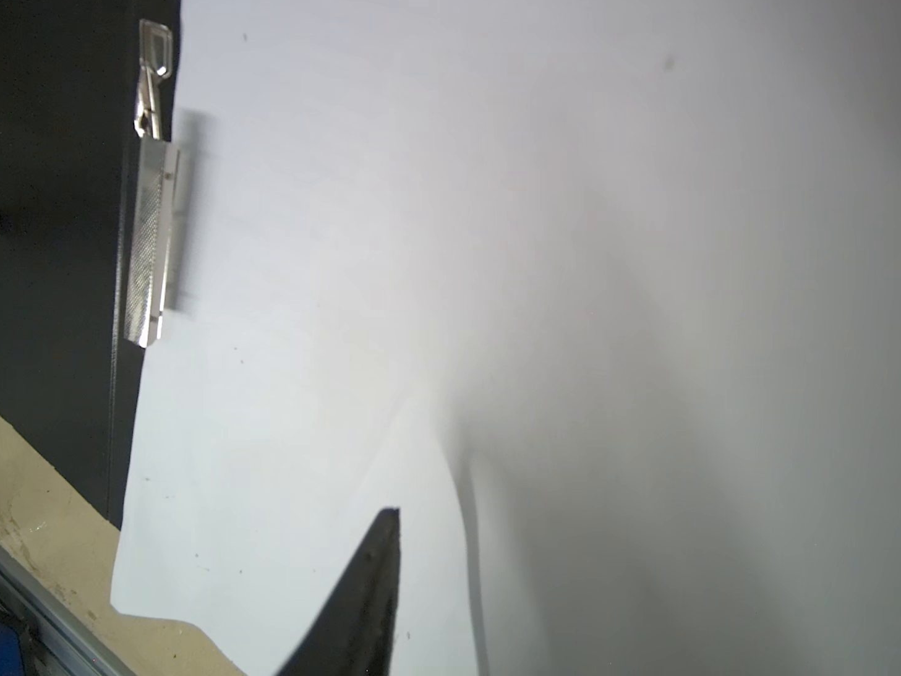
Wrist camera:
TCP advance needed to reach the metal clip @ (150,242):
8.2 centimeters
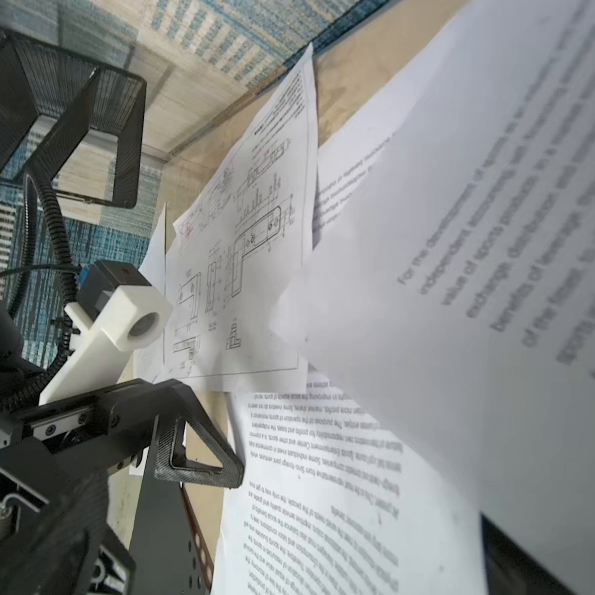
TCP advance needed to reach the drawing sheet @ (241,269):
19.2 centimeters
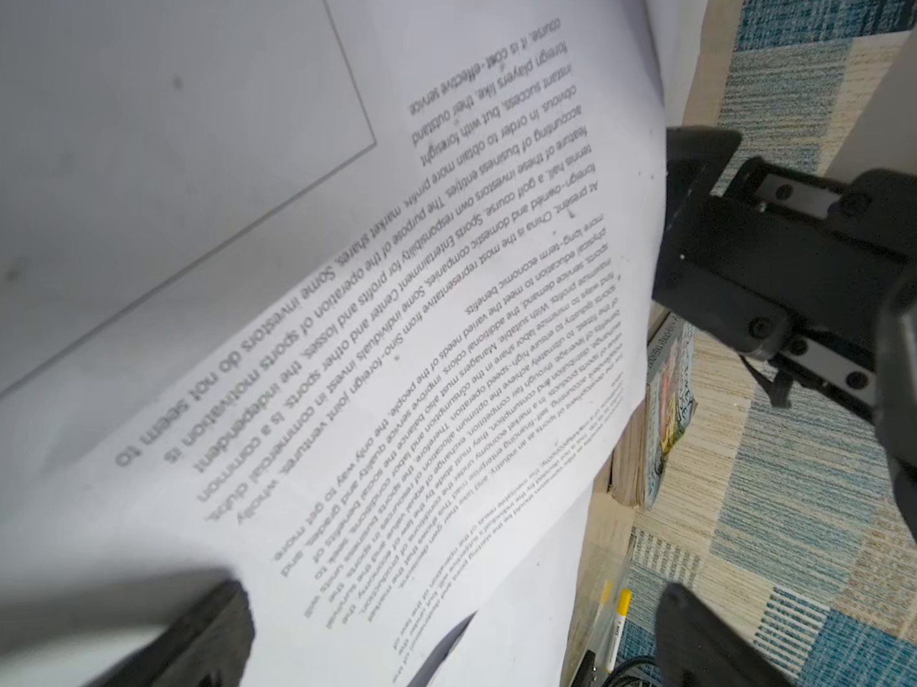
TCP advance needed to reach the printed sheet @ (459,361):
6.1 centimeters
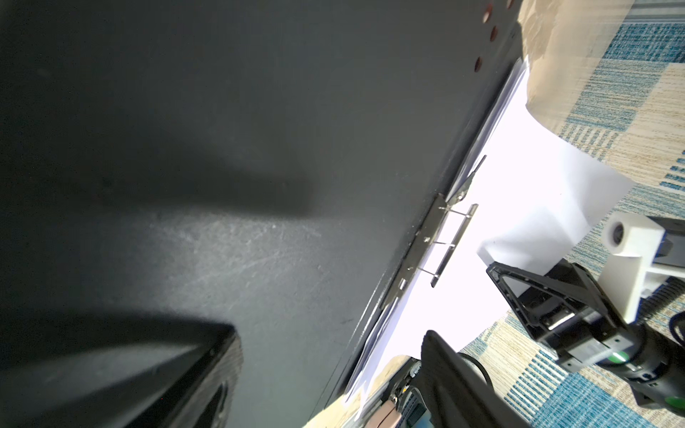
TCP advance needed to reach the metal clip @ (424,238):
8.1 centimeters
